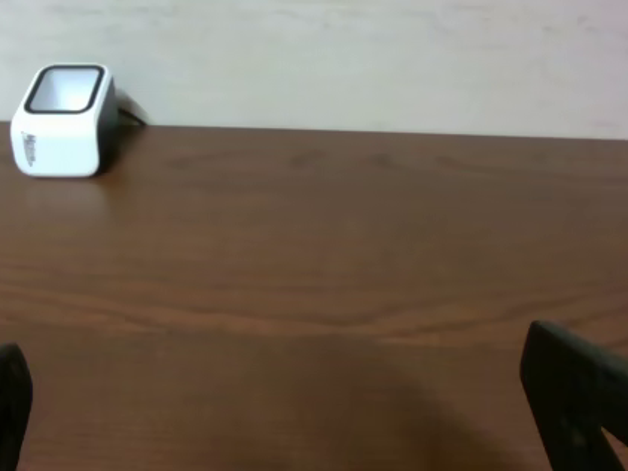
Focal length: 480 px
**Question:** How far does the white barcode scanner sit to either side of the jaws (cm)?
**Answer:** Left by 19.8cm.

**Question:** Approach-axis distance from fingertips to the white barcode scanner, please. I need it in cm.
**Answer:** Approximately 38.9cm.

